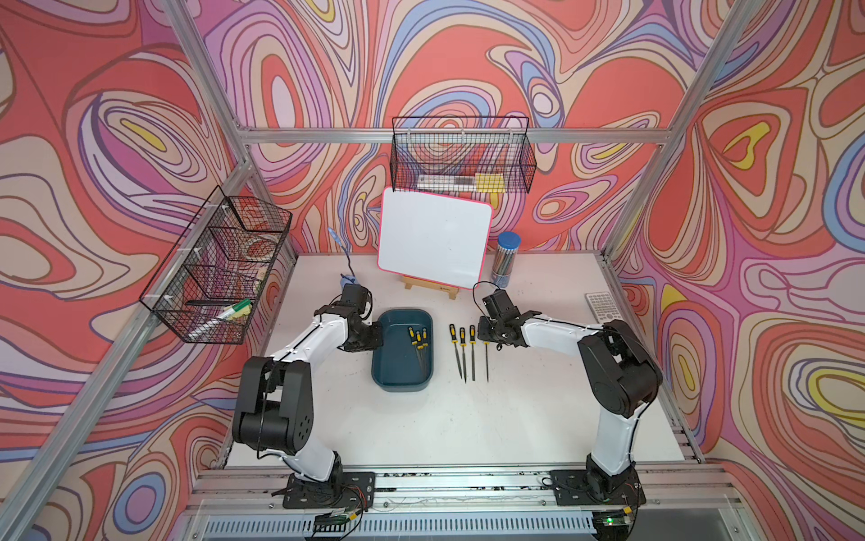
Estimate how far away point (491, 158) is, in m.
0.987
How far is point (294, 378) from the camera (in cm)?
46.2
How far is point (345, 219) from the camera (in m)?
1.145
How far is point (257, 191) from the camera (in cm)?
101.7
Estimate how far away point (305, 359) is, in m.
0.499
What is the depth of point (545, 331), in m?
0.647
